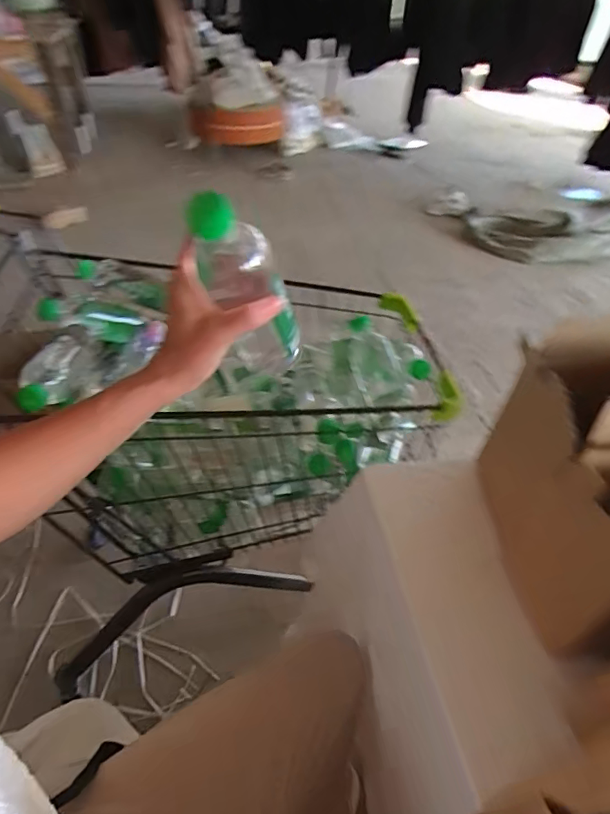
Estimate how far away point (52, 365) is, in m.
0.67
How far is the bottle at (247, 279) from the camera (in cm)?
43.3
